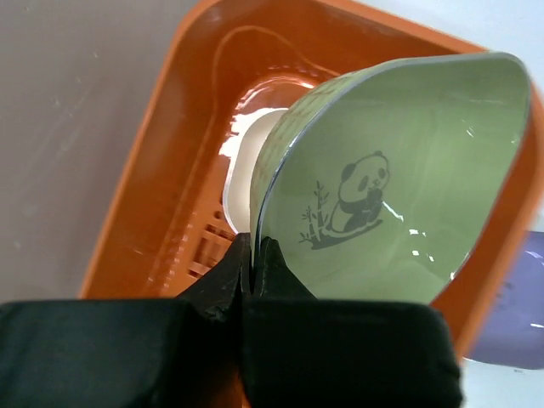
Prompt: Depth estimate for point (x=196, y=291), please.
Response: 8.4cm.

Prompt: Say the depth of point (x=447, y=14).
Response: 36.7cm.

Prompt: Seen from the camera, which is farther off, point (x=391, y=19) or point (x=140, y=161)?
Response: Point (x=140, y=161).

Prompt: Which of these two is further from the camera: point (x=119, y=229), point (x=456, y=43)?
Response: Point (x=119, y=229).

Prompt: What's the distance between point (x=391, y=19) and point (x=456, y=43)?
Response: 4.4cm.

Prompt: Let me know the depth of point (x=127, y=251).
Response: 29.5cm.

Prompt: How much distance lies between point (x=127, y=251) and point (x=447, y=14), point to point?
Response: 41.7cm.

